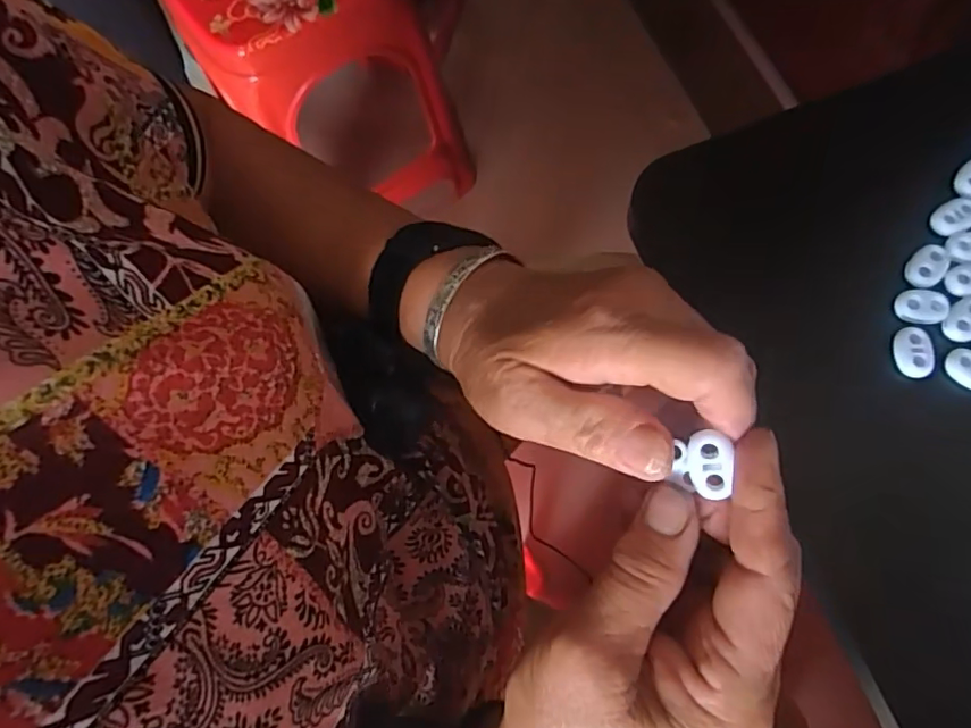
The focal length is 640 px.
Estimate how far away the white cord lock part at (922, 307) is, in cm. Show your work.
Edges: (893, 304), (949, 309)
Physical size ≈ 2.5 cm
Apparent size = sqrt((949 - 893)^2 + (309 - 304)^2) = 56 px
Distance = focal length * physical size / apparent size = 640 * 2.5 / 56 = 28.6 cm
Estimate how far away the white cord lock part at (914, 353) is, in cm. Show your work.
Edges: (914, 327), (914, 379)
Physical size ≈ 2.3 cm
Apparent size = 379 - 327 = 52 px
Distance = focal length * physical size / apparent size = 640 * 2.3 / 52 = 28.3 cm
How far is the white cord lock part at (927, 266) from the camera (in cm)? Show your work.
Edges: (905, 266), (949, 266)
Physical size ≈ 2.0 cm
Apparent size = 949 - 905 = 44 px
Distance = focal length * physical size / apparent size = 640 * 2.0 / 44 = 29.1 cm
